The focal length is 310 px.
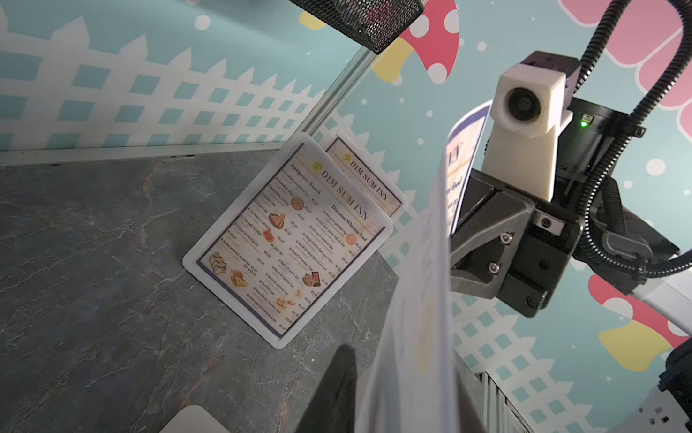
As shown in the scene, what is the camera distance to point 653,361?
2.001 ft

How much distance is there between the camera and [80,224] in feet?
1.265

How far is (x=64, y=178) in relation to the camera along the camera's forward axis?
0.402 meters

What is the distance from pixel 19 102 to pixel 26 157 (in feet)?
0.218

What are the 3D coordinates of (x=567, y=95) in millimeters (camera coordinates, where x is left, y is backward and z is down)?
(-132, -166, -67)

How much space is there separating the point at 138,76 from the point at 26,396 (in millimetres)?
331

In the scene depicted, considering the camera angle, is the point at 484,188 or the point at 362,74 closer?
the point at 484,188

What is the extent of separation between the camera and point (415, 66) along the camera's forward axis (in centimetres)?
69.9

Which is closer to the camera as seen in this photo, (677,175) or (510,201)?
(510,201)

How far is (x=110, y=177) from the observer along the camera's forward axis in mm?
440

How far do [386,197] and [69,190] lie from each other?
39.0 centimetres

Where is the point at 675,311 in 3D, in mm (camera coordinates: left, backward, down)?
(-302, -260, 82)

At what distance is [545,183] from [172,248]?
43.2cm

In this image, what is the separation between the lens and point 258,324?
0.444 m

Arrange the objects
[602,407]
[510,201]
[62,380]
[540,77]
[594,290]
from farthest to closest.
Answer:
[602,407] > [594,290] > [62,380] > [510,201] > [540,77]

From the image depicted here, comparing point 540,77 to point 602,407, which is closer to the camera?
point 540,77

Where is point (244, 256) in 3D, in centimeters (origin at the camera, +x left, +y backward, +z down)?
(12.4, -42.5, 4.5)

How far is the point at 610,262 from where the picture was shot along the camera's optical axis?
0.773 ft

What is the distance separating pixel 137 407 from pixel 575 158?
0.429 m

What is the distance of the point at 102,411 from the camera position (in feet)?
1.026

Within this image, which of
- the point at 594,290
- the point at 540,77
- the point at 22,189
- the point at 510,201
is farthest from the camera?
the point at 594,290

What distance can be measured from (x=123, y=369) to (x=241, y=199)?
0.186 metres

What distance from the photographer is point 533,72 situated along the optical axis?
0.158 m
